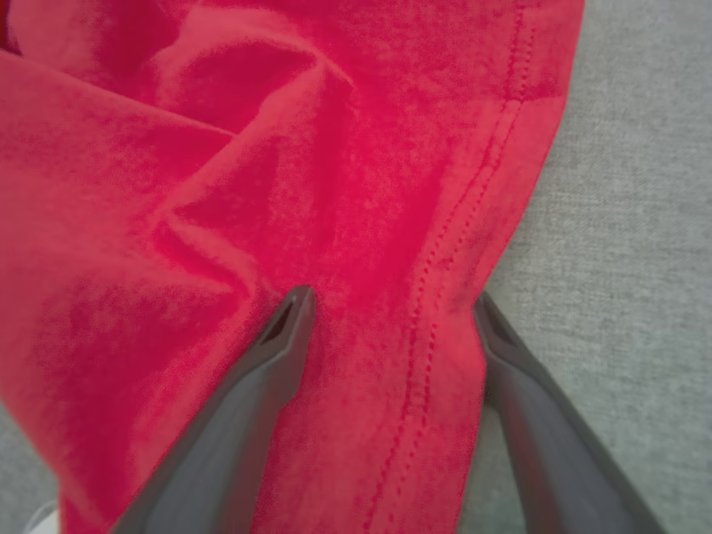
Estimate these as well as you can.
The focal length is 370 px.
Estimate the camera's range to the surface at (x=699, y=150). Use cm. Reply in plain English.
The camera sees the surface at (x=699, y=150) at a depth of 8.8 cm.
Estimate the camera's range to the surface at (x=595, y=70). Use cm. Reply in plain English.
The camera sees the surface at (x=595, y=70) at a depth of 10.7 cm.
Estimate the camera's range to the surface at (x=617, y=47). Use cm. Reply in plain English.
The camera sees the surface at (x=617, y=47) at a depth of 10.8 cm.
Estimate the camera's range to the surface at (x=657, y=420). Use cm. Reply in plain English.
The camera sees the surface at (x=657, y=420) at a depth of 6.9 cm.
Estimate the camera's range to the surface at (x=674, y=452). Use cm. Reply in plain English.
The camera sees the surface at (x=674, y=452) at a depth of 6.6 cm.
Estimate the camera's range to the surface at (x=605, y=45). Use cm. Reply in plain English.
The camera sees the surface at (x=605, y=45) at a depth of 11.0 cm.
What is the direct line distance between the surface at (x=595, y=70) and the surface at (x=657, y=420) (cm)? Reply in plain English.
The 3D distance between the surface at (x=595, y=70) and the surface at (x=657, y=420) comes to 10.0 cm.
